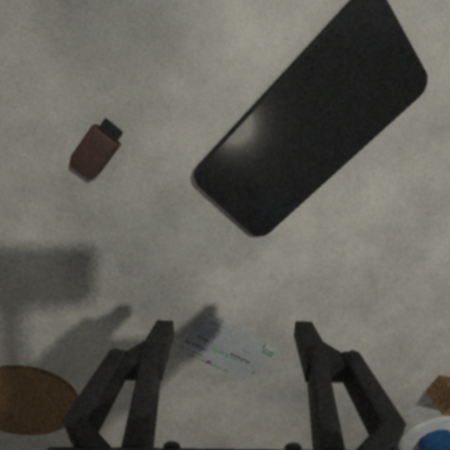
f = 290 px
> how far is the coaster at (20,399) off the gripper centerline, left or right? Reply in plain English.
From here, 212 mm left.
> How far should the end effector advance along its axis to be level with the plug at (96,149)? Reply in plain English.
73 mm in the pointing direction.
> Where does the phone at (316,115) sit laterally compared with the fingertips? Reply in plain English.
53 mm right or so.
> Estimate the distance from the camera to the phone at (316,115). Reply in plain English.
I'd estimate 188 mm.
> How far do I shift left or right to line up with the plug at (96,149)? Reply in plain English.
Close to 88 mm left.
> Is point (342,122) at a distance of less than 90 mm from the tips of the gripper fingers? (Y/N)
N
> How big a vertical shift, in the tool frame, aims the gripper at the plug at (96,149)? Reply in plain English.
Just 79 mm up.
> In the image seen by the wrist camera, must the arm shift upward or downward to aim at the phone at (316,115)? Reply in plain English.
Shift up.
